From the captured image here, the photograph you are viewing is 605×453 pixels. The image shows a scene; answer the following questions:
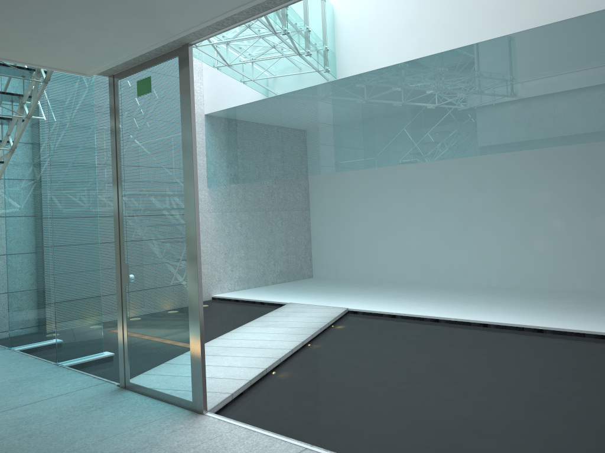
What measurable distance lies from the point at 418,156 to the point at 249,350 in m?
2.63

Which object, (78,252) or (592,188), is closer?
(78,252)

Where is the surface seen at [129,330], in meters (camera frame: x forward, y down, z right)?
(3.34, 0.78, -1.10)

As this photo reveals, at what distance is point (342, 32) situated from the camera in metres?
6.01

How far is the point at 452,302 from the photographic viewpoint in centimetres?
609

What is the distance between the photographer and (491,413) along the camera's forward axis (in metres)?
2.84

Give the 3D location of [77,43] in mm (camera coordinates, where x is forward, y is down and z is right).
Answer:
(2714, -854, -1168)

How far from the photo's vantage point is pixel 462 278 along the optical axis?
24.6 ft

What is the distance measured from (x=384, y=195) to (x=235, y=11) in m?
6.23

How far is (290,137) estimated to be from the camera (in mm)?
6559

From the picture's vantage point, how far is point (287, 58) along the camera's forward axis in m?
5.99

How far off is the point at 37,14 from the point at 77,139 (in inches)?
61.5

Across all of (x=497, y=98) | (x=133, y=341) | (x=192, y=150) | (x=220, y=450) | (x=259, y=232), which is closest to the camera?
(x=220, y=450)

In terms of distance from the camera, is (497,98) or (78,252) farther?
(497,98)

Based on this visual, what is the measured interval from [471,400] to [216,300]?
497cm

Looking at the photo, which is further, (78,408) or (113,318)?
(113,318)

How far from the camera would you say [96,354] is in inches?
143

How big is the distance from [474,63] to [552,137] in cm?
103

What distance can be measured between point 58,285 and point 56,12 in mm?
2363

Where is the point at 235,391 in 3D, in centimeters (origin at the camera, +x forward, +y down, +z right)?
(322, 113, -41)

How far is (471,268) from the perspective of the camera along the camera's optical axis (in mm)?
7420

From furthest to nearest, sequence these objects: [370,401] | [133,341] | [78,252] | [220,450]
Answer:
[78,252] > [133,341] > [370,401] > [220,450]

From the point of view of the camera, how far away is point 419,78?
5.38 m
